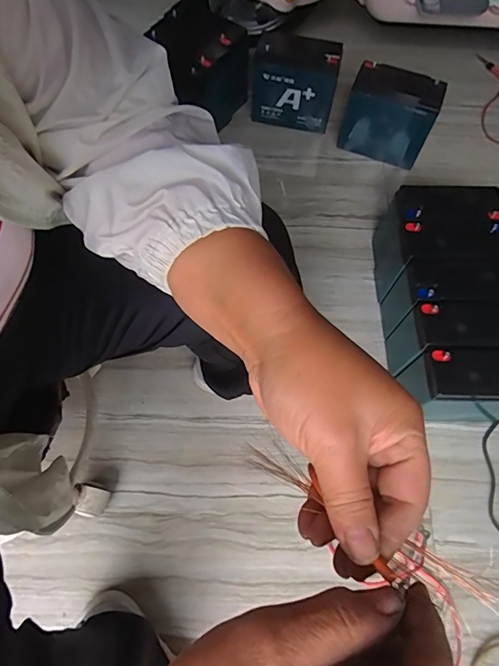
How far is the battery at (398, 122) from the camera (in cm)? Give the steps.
Edges: (404, 69), (375, 160)
Real span ≈ 20.7 cm
Apparent span = √((404 - 375)² + (160 - 69)²) = 96 px
Focal length ≈ 430 px
Depth = focal length × real span / apparent span = 430 × 20.7 / 96 = 92.7 cm
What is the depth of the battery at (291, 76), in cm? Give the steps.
Edges: (301, 36), (285, 127)
Real span ≈ 20.9 cm
Apparent span = √((301 - 285)² + (127 - 36)²) = 92 px
Depth = focal length × real span / apparent span = 430 × 20.9 / 92 = 97.7 cm
